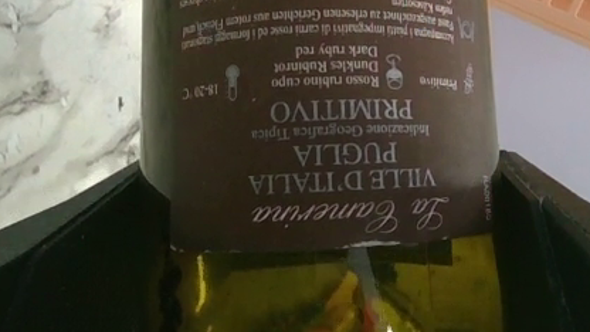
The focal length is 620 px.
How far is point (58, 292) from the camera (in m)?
0.087
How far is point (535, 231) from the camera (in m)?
0.102
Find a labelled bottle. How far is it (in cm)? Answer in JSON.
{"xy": [322, 304], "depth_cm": 9.2}
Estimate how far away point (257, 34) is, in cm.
9.8
